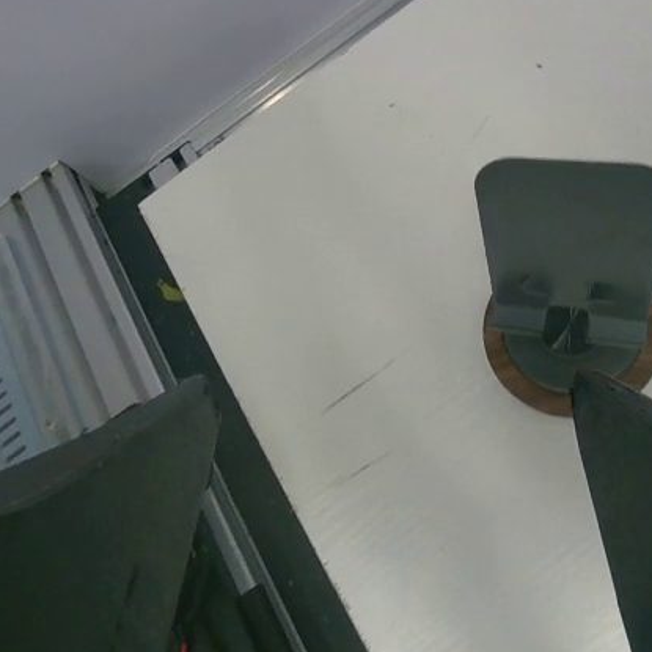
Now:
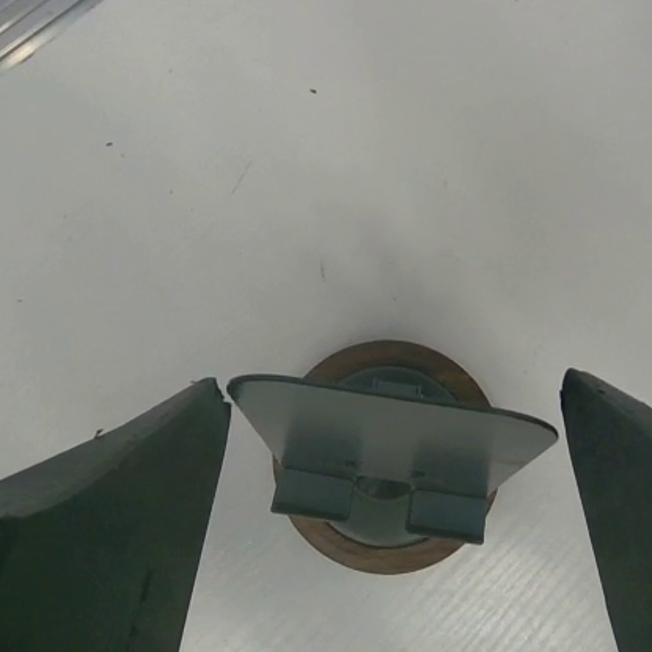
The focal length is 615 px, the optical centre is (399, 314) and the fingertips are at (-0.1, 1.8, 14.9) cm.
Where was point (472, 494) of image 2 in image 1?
[636, 318]
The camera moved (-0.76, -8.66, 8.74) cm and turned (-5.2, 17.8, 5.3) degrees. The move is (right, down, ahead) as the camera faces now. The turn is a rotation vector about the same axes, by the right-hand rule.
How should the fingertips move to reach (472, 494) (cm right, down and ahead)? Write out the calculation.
Match in image 1: (636, 318)
Lens distortion: small
Without the rotation = (636, 318) rotated by (5.2, -17.8, -5.3) degrees = (432, 251)
Parallax in y = 251 - 494 = -243 px
Pixels from centre = 251 - 314 = -63 px
Depth = (focal length · move down - pixels from centre · move ahead) / parallax = (615 · (-8.66) - (-63) · 8.74) / (-243) = (-5325.9 - (-550.62)) / (-243) = -4775.28 / (-243) = 19.7 cm
Right of the camera = (x - centre x) · depth / focal length = (472 - 399) · 19.7 / 615 = 2.3 cm
Down from the camera = (y - centre y) · depth / focal length = (494 - 314) · 19.7 / 615 = 5.8 cm
From the fingertips = (right, down, depth) - fingertips = (2.3, 5.8, 19.7) - (-0.1, 1.8, 14.9) = (2.4, 4.0, 4.8) cm
Between the fingers? no
